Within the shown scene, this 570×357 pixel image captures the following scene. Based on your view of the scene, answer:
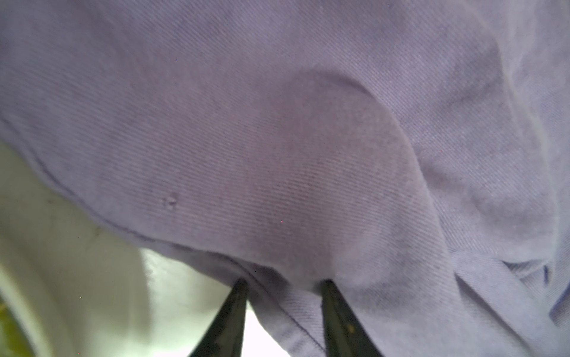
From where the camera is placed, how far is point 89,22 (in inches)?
2.53

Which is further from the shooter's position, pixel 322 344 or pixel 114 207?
pixel 322 344

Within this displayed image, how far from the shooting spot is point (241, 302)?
0.080 metres

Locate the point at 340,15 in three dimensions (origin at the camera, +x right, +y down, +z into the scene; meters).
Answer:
(0.022, -0.059, 0.079)

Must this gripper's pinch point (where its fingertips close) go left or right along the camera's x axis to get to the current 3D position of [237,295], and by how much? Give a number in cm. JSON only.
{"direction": "left", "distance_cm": 1.9}

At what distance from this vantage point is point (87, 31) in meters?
0.064

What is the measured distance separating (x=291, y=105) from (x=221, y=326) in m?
0.079

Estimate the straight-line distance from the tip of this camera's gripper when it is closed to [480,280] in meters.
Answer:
0.106

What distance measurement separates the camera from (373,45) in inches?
3.16

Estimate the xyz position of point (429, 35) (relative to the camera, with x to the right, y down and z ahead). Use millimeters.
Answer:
(56, -50, 76)

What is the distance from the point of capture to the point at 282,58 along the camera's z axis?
8.1cm

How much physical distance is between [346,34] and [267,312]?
0.117m

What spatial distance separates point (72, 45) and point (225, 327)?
9.8 cm

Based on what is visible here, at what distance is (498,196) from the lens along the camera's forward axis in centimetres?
9.0

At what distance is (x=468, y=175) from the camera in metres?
0.090

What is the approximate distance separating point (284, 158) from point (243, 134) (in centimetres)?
1.7

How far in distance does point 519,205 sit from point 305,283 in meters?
0.103

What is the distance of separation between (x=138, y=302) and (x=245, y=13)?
0.376ft

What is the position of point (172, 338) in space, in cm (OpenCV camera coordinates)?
(-4.8, 6.5, 8.5)

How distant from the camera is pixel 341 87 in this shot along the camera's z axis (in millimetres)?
82

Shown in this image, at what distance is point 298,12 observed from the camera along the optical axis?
0.263 ft

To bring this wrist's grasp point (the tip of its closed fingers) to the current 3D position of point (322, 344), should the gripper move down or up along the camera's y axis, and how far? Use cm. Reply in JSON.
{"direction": "down", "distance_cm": 2.4}

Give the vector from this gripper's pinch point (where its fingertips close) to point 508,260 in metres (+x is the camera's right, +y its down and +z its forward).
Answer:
(0.118, -0.008, 0.009)

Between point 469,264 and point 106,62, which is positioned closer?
point 106,62
